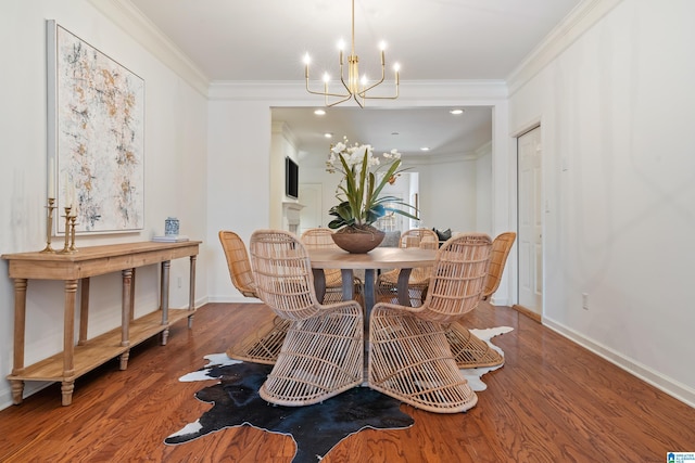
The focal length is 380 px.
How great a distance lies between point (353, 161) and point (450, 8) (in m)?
1.50

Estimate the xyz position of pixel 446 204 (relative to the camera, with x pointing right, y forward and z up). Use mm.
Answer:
(2368, 9000, 647)

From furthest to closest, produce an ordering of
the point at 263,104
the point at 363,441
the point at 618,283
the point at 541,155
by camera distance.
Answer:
the point at 263,104 → the point at 541,155 → the point at 618,283 → the point at 363,441

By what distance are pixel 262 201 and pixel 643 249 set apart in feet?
11.8

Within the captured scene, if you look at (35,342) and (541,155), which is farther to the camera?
(541,155)

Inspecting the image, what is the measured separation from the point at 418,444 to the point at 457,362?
0.96 meters

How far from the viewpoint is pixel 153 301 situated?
3268 millimetres

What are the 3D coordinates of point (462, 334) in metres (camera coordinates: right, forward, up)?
(0.83, 2.74, -0.75)

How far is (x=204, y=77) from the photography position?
13.9 ft

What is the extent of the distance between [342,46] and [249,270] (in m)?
1.69

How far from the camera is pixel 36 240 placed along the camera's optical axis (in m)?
2.04

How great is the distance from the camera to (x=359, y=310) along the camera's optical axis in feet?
6.70

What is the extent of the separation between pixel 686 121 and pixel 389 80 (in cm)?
286

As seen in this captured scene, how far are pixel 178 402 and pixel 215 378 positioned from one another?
0.31 metres

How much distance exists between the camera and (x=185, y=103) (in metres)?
3.86

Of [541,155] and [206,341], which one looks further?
[541,155]

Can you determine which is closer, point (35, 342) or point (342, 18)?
point (35, 342)

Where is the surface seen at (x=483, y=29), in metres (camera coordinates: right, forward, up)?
(1.14, 3.17, 1.70)

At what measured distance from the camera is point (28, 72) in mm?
1974

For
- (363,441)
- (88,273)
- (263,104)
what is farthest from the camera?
(263,104)

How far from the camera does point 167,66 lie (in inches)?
137

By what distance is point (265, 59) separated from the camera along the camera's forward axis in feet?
12.4

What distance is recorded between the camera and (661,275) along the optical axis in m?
2.12
